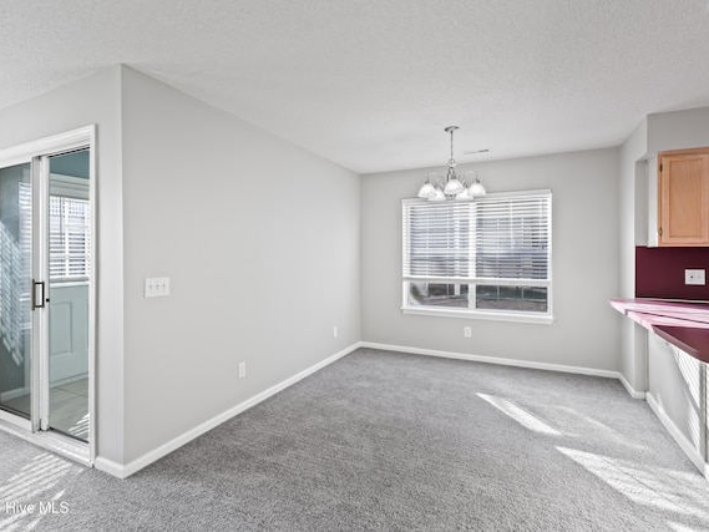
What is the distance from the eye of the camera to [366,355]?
499cm

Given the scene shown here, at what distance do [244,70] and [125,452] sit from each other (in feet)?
8.29

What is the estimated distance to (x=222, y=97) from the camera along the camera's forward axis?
2.78 m

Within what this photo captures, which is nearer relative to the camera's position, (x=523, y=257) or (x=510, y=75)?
(x=510, y=75)

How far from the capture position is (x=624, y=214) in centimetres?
382

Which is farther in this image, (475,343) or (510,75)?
(475,343)

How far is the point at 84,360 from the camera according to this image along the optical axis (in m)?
3.79

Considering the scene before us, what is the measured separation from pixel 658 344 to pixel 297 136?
3765 millimetres

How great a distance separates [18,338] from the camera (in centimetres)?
302

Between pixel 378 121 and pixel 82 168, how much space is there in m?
2.60

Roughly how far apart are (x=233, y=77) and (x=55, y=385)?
344 cm

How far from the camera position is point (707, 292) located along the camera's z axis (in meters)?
3.25

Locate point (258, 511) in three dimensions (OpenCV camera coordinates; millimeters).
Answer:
(-522, 1334, 1994)

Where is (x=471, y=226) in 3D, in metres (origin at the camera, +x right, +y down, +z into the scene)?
(1.53, -0.52, 4.81)

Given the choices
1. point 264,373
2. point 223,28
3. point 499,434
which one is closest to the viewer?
point 223,28

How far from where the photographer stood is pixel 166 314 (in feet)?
8.42

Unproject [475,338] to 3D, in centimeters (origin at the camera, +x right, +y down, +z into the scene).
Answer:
(156, 94, 477)

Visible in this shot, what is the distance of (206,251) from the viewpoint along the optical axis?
288 cm

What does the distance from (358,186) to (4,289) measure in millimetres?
4005

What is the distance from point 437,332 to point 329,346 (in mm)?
1485

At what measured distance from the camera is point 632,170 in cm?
352

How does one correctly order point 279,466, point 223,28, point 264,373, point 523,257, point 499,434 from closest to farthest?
1. point 223,28
2. point 279,466
3. point 499,434
4. point 264,373
5. point 523,257

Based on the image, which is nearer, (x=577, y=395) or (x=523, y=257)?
(x=577, y=395)
